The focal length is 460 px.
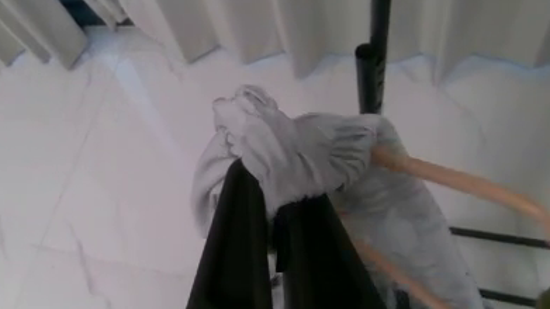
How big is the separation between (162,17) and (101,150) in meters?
0.480

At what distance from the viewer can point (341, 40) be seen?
1458 millimetres

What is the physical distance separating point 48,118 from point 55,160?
0.192 metres

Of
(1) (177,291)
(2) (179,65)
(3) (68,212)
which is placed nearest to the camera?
(1) (177,291)

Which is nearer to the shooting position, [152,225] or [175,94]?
[152,225]

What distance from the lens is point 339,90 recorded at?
4.739ft

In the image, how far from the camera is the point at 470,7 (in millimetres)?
1229

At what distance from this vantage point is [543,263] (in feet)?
3.634

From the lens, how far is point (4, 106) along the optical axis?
167.1 cm

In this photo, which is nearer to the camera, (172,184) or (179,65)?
(172,184)

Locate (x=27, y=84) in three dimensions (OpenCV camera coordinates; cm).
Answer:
(-96.1, -27.3, 169.6)

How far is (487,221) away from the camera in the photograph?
46.30 inches

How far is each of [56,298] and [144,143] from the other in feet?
1.790

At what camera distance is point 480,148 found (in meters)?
1.276

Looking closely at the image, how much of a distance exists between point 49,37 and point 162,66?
42.5 centimetres

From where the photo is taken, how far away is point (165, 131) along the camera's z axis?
1481 mm

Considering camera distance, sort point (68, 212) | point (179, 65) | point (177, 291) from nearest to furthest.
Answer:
point (177, 291) < point (68, 212) < point (179, 65)

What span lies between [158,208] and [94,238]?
0.709ft

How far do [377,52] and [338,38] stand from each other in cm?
93.2

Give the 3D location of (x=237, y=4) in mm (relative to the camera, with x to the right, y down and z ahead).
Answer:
(-114, -440, 1362)

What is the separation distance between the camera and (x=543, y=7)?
1.174 meters

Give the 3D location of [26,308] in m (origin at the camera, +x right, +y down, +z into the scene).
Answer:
(-0.731, 0.453, 1.249)
